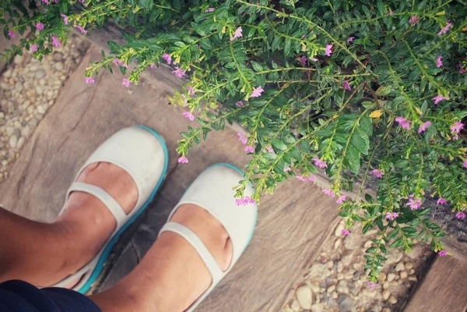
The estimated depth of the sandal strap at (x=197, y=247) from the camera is 689 millimetres.
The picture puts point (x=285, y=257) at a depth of 699 millimetres.
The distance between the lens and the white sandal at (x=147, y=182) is 721 millimetres.
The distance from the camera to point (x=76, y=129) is 766 millimetres.
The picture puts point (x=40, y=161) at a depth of 770 millimetres.
